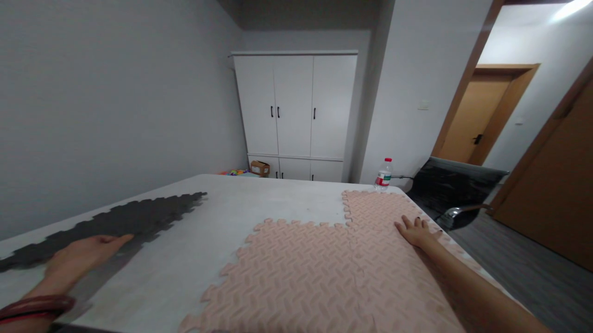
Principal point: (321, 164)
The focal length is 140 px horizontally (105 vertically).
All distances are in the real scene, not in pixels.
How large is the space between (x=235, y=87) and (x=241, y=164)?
3.581 feet

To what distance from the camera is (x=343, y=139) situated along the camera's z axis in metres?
1.491

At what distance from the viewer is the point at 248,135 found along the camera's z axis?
1636 millimetres

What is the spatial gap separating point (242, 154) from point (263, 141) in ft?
1.227

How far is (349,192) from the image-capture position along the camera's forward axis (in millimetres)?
734

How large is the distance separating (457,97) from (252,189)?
1712 millimetres

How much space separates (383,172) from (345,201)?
0.982 ft

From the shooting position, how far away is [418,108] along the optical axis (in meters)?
1.225

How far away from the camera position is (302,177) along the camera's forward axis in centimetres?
177.5

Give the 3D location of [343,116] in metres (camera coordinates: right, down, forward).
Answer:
(0.213, -0.611, 1.392)

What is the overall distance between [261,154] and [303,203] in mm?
1329

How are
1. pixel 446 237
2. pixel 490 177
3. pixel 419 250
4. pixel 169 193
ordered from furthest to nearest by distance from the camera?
1. pixel 490 177
2. pixel 169 193
3. pixel 446 237
4. pixel 419 250

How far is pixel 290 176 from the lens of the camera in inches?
70.30

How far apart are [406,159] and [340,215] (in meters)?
1.147

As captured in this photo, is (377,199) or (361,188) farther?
(361,188)

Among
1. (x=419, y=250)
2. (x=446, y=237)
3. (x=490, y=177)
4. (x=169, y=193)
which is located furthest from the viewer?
(x=490, y=177)

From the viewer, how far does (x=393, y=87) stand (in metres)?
1.136

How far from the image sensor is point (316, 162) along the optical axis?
1.640m

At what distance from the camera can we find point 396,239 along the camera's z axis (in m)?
0.421

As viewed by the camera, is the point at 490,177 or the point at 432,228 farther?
the point at 490,177

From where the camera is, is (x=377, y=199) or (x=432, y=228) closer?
(x=432, y=228)

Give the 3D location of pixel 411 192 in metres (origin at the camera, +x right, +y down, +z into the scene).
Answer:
(0.879, 0.365, 1.400)

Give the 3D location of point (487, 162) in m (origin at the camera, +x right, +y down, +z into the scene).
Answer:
(3.343, -0.048, 2.889)
